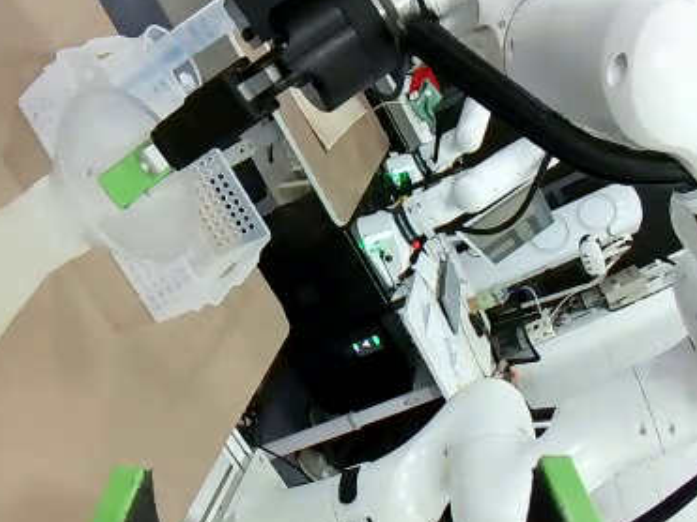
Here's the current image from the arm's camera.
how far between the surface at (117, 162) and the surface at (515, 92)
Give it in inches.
I get 8.0 inches.
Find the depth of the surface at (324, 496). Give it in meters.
The depth is 0.796 meters.
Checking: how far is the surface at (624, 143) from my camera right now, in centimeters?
Depth: 33.3 centimeters.
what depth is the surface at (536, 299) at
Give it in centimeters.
Its depth is about 438.4 centimeters.
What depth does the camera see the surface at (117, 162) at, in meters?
Looks like 0.336 meters.
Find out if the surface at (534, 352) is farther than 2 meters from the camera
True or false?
true
